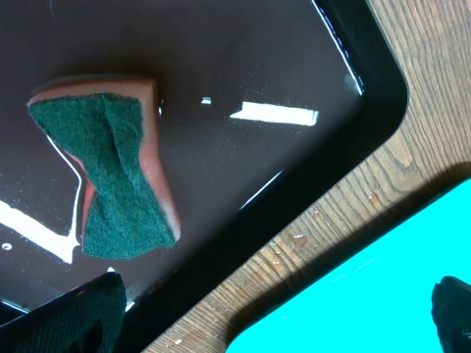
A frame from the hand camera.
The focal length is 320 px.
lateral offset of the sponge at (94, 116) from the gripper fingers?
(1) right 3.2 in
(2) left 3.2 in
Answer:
(2)
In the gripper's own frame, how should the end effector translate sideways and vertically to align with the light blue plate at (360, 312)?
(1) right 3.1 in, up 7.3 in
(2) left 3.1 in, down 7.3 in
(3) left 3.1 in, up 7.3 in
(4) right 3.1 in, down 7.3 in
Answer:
(4)
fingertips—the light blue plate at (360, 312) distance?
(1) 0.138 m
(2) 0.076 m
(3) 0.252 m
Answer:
(3)
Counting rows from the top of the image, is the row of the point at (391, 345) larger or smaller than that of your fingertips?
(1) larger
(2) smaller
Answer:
(1)
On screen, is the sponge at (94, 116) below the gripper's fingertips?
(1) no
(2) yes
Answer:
(1)
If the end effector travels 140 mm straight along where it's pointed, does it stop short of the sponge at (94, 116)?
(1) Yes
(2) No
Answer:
(2)
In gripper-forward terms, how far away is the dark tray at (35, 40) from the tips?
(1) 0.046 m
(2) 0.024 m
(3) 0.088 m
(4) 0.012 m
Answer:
(3)
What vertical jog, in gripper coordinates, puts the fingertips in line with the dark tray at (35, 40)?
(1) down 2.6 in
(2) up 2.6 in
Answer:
(2)
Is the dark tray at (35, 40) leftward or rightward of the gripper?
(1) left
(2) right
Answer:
(1)
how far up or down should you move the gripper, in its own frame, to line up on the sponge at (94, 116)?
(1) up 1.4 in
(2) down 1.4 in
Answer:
(1)
